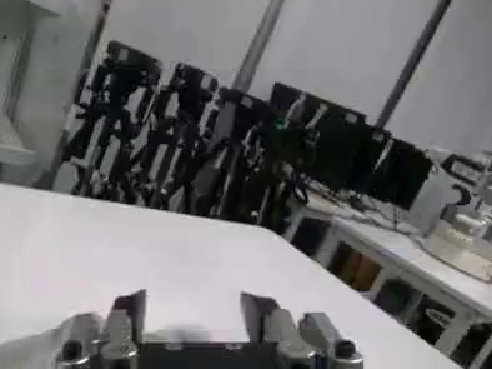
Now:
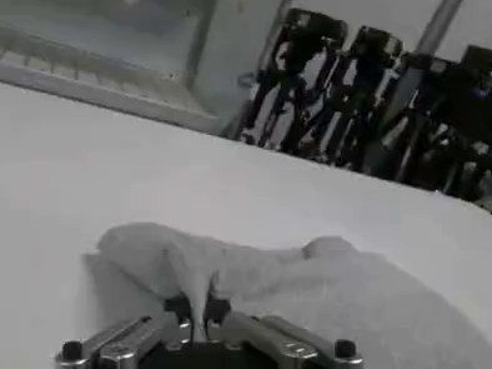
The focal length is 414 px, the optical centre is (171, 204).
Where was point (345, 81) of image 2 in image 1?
[167, 114]
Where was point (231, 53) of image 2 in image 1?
[50, 84]
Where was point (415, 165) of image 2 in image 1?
[238, 187]
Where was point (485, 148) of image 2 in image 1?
[290, 170]
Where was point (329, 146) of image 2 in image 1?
[158, 175]
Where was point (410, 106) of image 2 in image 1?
[228, 137]
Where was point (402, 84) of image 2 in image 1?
[221, 116]
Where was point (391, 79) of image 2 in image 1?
[213, 111]
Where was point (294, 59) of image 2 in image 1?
[117, 92]
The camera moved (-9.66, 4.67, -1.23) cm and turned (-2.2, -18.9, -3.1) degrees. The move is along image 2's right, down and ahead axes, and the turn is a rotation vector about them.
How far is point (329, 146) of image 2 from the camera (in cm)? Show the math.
Same point in image 1: (158, 175)
Lens distortion: small
Corrected for the turn = (158, 175) rotated by (2.2, 18.9, 3.1) degrees = (301, 160)
Shift in x = 301 - 329 = -28 px
Pixels from centre = 301 - 171 = 130 px
Depth = (focal length × move right - pixels from centre × move ahead) / shift = (414 × (-9.66) - 130 × (-1.23)) / (-28) = (-3999.24 - (-159.9)) / (-28) = -3839.34 / (-28) = 137.1 cm
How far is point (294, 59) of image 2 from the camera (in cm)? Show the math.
Same point in image 1: (117, 92)
Lens distortion: small
Corrected for the turn = (117, 92) rotated by (2.2, 18.9, 3.1) degrees = (262, 74)
Shift in x = 262 - 294 = -32 px
Pixels from centre = 262 - 171 = 91 px
Depth = (focal length × move right - pixels from centre × move ahead) / shift = (414 × (-9.66) - 91 × (-1.23)) / (-32) = (-3999.24 - (-111.93)) / (-32) = -3887.31 / (-32) = 121.5 cm
